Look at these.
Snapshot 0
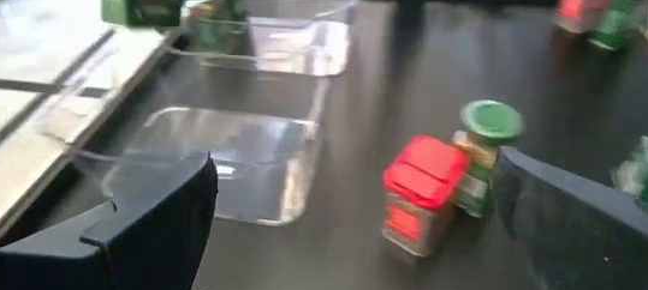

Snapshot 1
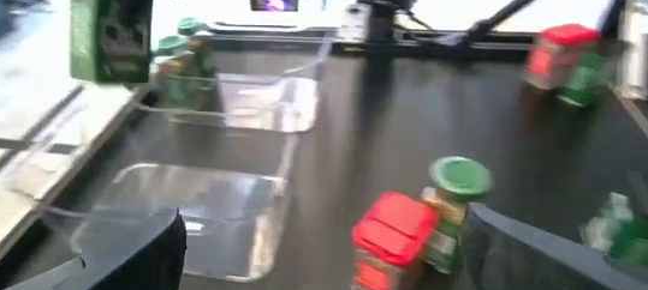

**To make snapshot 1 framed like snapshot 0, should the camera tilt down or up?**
down

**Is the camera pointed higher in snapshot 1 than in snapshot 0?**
yes

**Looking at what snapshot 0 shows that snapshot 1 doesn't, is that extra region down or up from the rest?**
down

